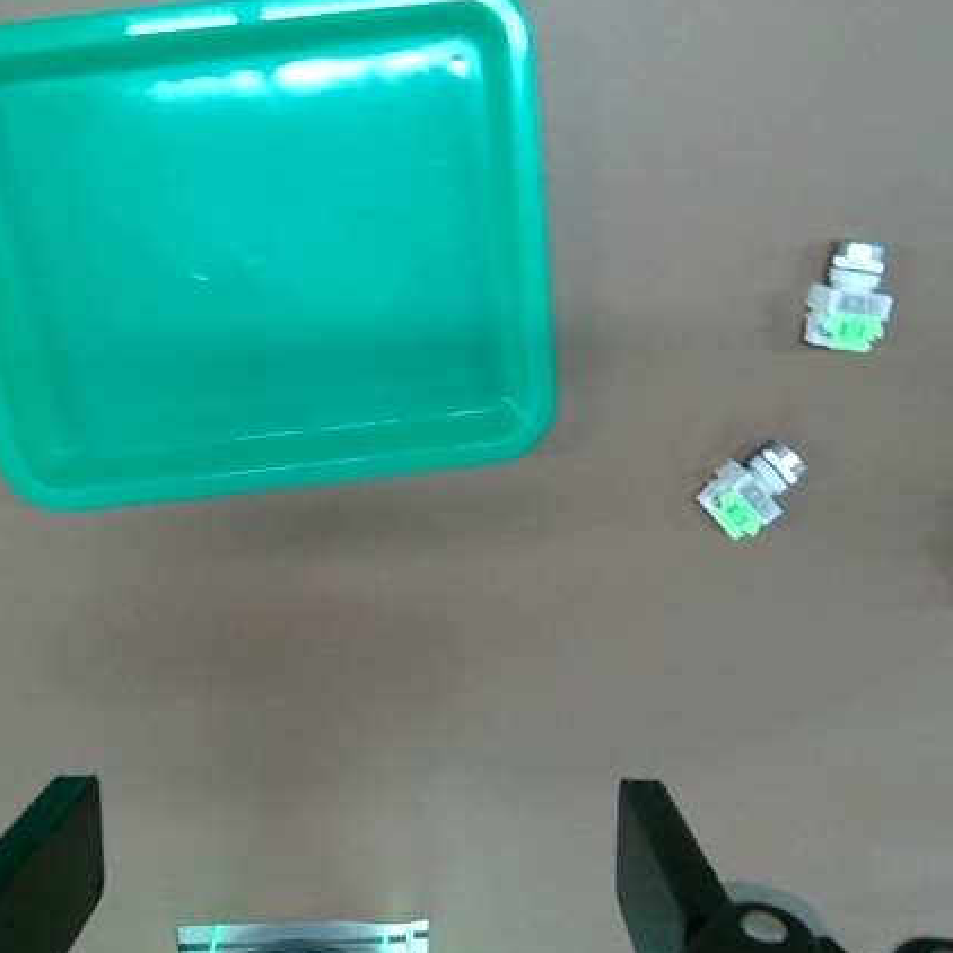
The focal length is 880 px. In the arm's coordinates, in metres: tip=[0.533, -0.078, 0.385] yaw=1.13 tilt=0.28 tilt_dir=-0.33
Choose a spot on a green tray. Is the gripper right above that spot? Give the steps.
Green tray: at (238, 231)
Spot straight below the gripper: (378, 343)
Error right in the image ≈ -0.078 m
Error up in the image ≈ 0.067 m
Image right, in the arm's axes = (cos(yaw), sin(yaw)) = (cos(1.13), sin(1.13)) = (0.427, 0.904)
Image up, in the arm's axes = (-sin(yaw), cos(yaw)) = (-0.904, 0.427)
Move = error right * image right + error up * image up = -0.078 * (0.427, 0.904) + 0.067 * (-0.904, 0.427) = (-0.094, -0.042) m
New position = tip + move = (0.533, -0.078) + (-0.094, -0.042) = (0.439, -0.120) m
Length of the move = sqrt((-0.094)^2 + (-0.042)^2) = 0.103 m
Lined up (within 0.02 m)? 0.103 >= 0.02, so no
